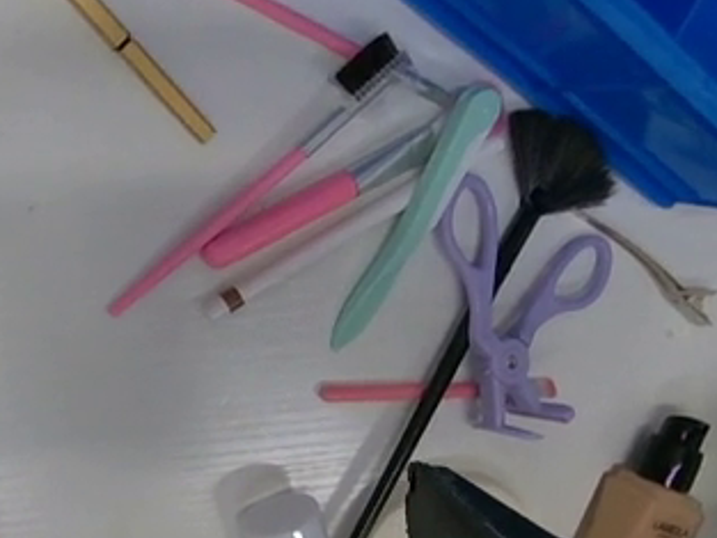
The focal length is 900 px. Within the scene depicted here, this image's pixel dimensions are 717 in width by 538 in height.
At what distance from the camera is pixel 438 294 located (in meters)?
0.35

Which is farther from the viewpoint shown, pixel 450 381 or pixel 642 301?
pixel 642 301

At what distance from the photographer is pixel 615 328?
39.5 cm

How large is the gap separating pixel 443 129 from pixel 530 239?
64 millimetres

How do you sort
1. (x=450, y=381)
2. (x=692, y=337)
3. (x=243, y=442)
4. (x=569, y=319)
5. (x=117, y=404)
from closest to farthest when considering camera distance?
1. (x=117, y=404)
2. (x=243, y=442)
3. (x=450, y=381)
4. (x=569, y=319)
5. (x=692, y=337)

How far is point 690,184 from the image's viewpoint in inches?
13.84

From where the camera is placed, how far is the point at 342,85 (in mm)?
315

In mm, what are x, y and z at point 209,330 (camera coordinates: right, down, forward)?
(-52, 22, 314)

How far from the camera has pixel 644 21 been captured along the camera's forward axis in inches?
10.54

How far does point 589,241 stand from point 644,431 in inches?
3.79

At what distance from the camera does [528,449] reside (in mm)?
387

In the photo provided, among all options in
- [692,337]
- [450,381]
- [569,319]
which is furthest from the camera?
[692,337]

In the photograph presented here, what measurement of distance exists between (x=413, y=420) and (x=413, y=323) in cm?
3.7

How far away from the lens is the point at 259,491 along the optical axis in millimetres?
334

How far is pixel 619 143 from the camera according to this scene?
354mm

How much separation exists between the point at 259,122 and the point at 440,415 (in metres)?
0.14

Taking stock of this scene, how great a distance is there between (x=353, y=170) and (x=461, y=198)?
49 millimetres

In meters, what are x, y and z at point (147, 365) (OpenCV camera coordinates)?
(-0.073, 0.033, 0.306)

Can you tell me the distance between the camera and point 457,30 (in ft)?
1.08

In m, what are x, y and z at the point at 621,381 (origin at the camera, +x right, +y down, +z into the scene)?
(0.111, 0.049, 0.402)

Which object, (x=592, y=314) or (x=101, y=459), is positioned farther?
(x=592, y=314)

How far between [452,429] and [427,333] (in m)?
0.04
